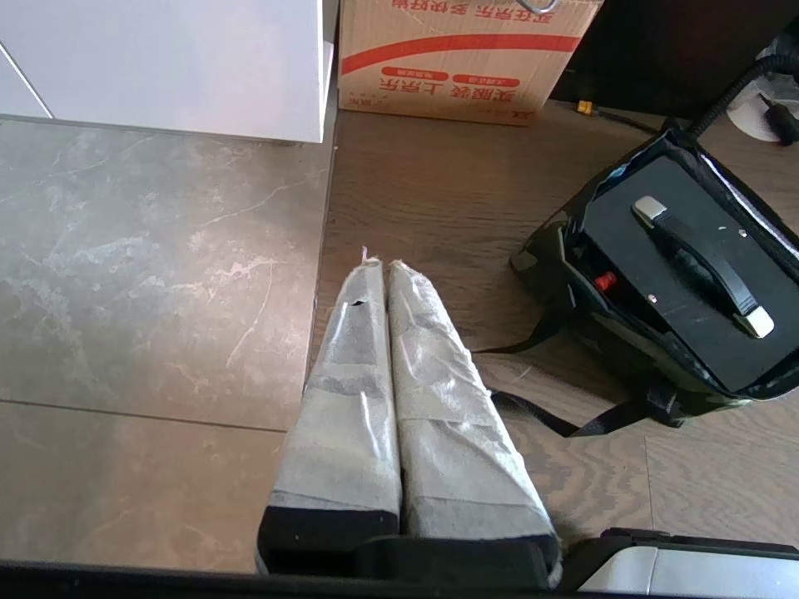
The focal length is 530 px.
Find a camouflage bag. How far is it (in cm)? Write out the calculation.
Pixel: (677, 392)
Edge pixels: (547, 219), (734, 406)
Size in pixels = √((734 - 547)² + (406 - 219)²) = 264 px
Real size ≈ 27.5 cm
Distance = focal length · real size / size in pixels = 530 · 27.5 / 264 = 55.2 cm
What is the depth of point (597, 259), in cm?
60.6
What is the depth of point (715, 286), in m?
0.580
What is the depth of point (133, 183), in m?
0.780
